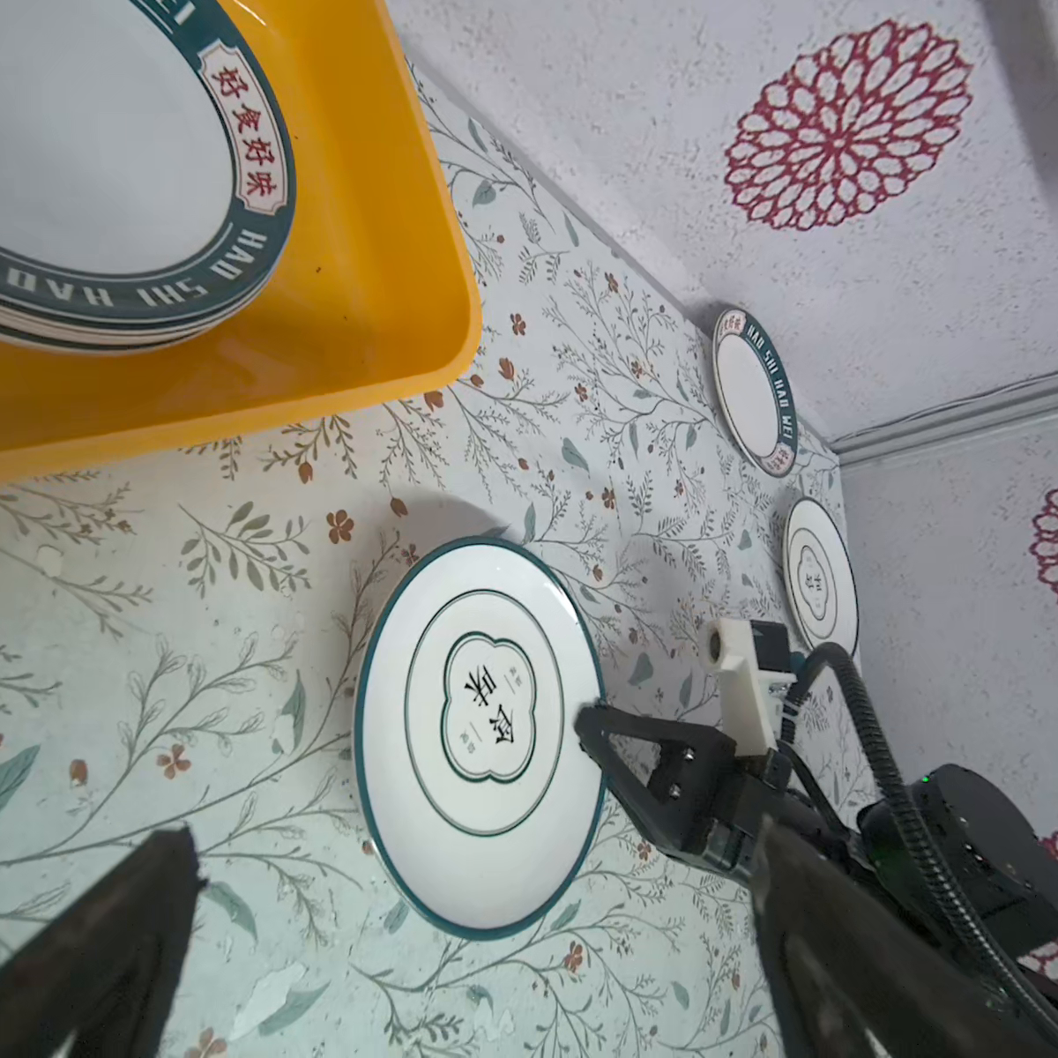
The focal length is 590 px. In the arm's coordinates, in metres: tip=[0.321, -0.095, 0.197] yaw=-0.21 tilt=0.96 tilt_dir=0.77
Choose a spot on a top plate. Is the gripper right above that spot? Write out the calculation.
Top plate: pixel (55, 148)
Where the gripper would land: (166, 770)
Offset right in the picture ≈ -0.074 m
Offset up in the picture ≈ 0.207 m
Picture right, in the arm's axes = (cos(yaw), sin(yaw)) = (cos(-0.21), sin(-0.21)) = (0.978, -0.208)
Picture up, in the arm's axes = (-sin(yaw), cos(yaw)) = (0.208, 0.978)
Move = offset right × picture right + offset up × picture up = -0.074 × (0.978, -0.208) + 0.207 × (0.208, 0.978) = (-0.029, 0.218) m
Target = tip + move = (0.321, -0.095) + (-0.029, 0.218) = (0.292, 0.123) m
Length of the move = √((-0.029)² + 0.218²) = 0.220 m
Lined up (within 0.02 m)? 0.220 ≥ 0.02, so no
